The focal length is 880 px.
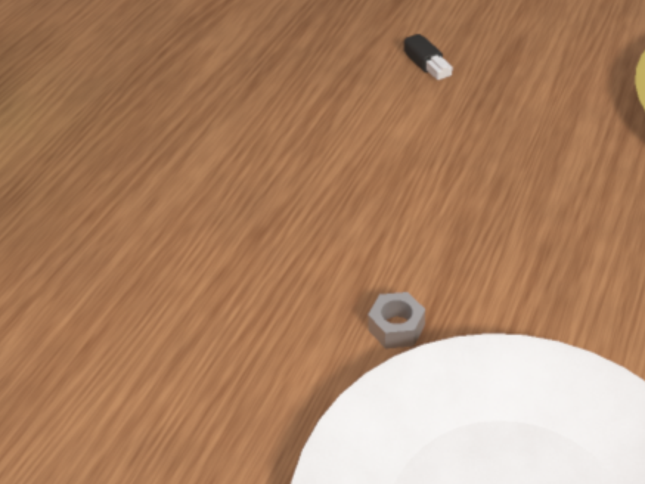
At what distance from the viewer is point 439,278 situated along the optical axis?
1.583 ft

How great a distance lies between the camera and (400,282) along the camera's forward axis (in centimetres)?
48.2

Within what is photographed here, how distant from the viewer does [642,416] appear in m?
0.396

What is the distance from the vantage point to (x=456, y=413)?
16.23 inches

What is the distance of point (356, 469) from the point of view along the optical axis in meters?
0.390

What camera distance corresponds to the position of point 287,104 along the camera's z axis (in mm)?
601

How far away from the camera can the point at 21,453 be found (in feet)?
1.377

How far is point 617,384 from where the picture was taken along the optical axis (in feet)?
1.335
